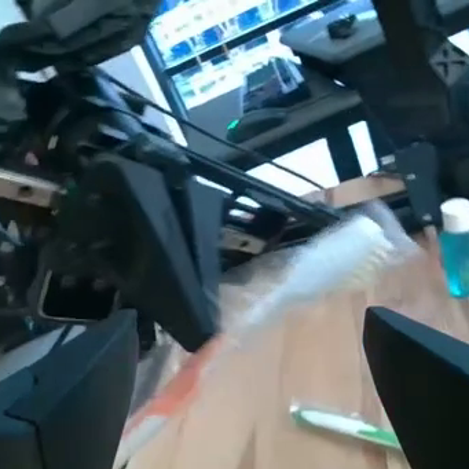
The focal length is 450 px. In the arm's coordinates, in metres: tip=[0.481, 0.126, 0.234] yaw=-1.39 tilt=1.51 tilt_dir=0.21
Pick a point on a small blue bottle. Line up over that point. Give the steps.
Small blue bottle: pixel (462, 235)
Where the gripper would land: below the picture
Error right in the picture ≈ 0.143 m
Error up in the picture ≈ 0.250 m
Picture right, in the arm's axes = (cos(yaw), sin(yaw)) = (cos(-1.39), sin(-1.39)) = (0.180, -0.984)
Picture up, in the arm's axes = (-sin(yaw), cos(yaw)) = (0.984, 0.180)
Move = error right · picture right + error up · picture up = 0.143 · (0.180, -0.984) + 0.250 · (0.984, 0.180) = (0.272, -0.096) m
New position = tip + move = (0.481, 0.126) + (0.272, -0.096) = (0.753, 0.030) m
Length of the move = √(0.272² + (-0.096)²) = 0.288 m
Lined up before moving (within 0.02 m)? 0.288 ≥ 0.02, so no
